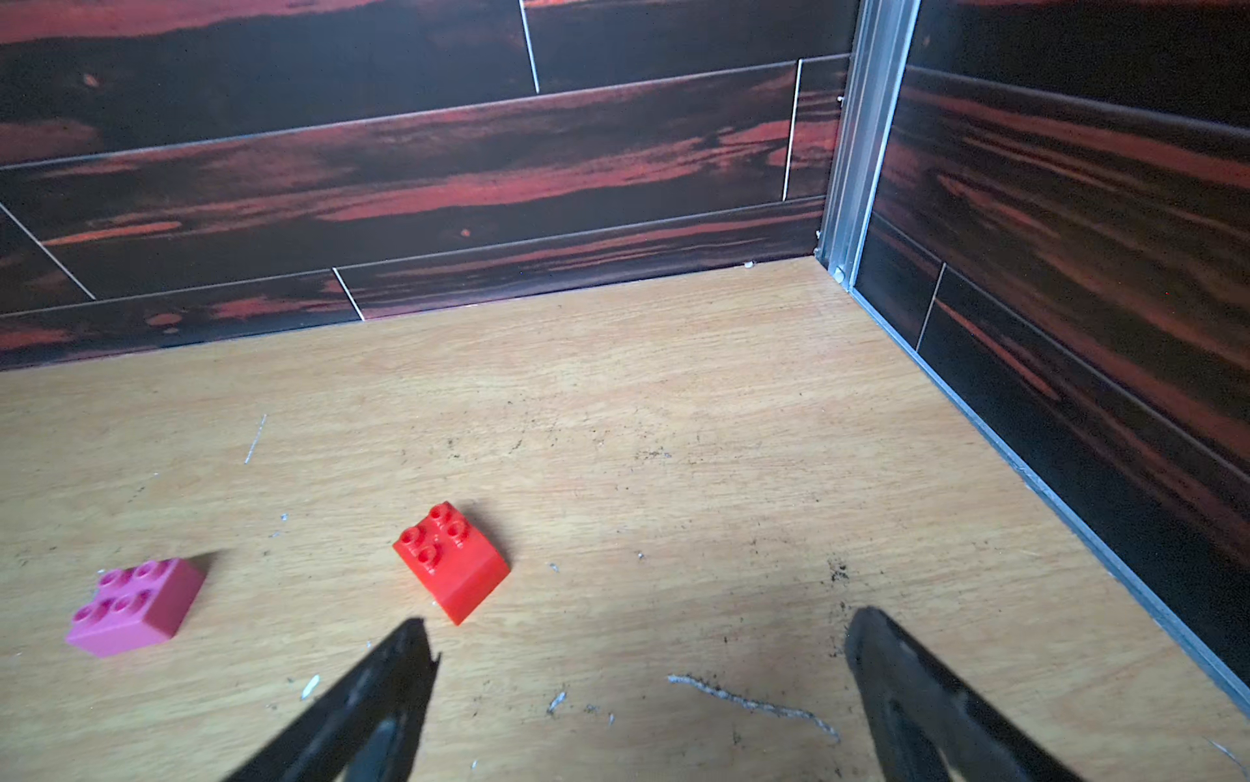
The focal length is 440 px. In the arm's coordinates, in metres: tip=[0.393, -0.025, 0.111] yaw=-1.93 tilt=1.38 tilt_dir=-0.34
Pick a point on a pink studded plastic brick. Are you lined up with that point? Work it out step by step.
Pink studded plastic brick: at (135, 606)
Going straight down, the gripper lands at: (656, 781)
Offset right in the image ≈ -0.243 m
Offset up in the image ≈ 0.057 m
Image right, in the arm's axes = (cos(yaw), sin(yaw)) = (cos(-1.93), sin(-1.93)) = (-0.352, -0.936)
Image up, in the arm's axes = (-sin(yaw), cos(yaw)) = (0.936, -0.352)
Move = offset right × image right + offset up × image up = -0.243 × (-0.352, -0.936) + 0.057 × (0.936, -0.352) = (0.139, 0.207) m
Target = tip + move = (0.393, -0.025) + (0.139, 0.207) = (0.532, 0.182) m
Length of the move = √(0.139² + 0.207²) = 0.249 m
Lined up (within 0.02 m)? 0.249 ≥ 0.02, so no
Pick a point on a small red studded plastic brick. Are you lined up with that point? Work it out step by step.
Small red studded plastic brick: at (450, 559)
Going straight down, the gripper lands at: (656, 781)
Offset right in the image ≈ -0.095 m
Offset up in the image ≈ 0.074 m
Image right, in the arm's axes = (cos(yaw), sin(yaw)) = (cos(-1.93), sin(-1.93)) = (-0.352, -0.936)
Image up, in the arm's axes = (-sin(yaw), cos(yaw)) = (0.936, -0.352)
Move = offset right × image right + offset up × image up = -0.095 × (-0.352, -0.936) + 0.074 × (0.936, -0.352) = (0.103, 0.063) m
Target = tip + move = (0.393, -0.025) + (0.103, 0.063) = (0.496, 0.038) m
Length of the move = √(0.103² + 0.063²) = 0.121 m
Lined up (within 0.02 m)? 0.121 ≥ 0.02, so no
